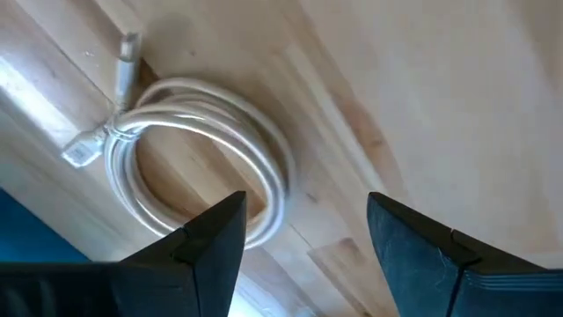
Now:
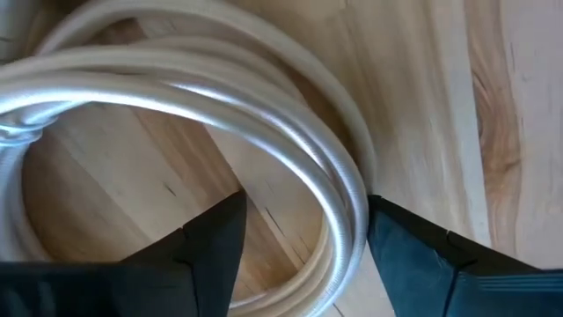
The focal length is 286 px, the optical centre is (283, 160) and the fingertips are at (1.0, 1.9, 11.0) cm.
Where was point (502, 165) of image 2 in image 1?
[371, 141]
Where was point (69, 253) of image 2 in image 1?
[165, 197]
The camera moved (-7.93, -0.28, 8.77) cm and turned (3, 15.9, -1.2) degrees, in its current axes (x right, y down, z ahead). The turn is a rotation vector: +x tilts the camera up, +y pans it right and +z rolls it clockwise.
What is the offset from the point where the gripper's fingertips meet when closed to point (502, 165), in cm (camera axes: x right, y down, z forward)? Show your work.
In image 1: (371, 141)
Lens distortion: small
Without the rotation = (371, 141) rotated by (-3, -15.9, 1.2) degrees = (289, 158)
Parallax in x = 289 − 502 = -213 px
Pixels from centre = 289 − 283 = 6 px
Depth = (focal length × move right − pixels from centre × move ahead) / parallax = (286 × (-7.93) − 6 × 8.77) / (-213) = (-2267.98 − 52.62) / (-213) = -2320.6 / (-213) = 10.9 cm
Right of the camera ≈ 8.5 cm
Down from the camera ≈ 0.2 cm
From the fingertips = (right, down, depth) − fingertips = (8.5, 0.2, 10.9) − (1.0, 1.9, 11.0) = (7.5, -1.7, -0.1) cm
Would the fingertips close on that exact spot? no
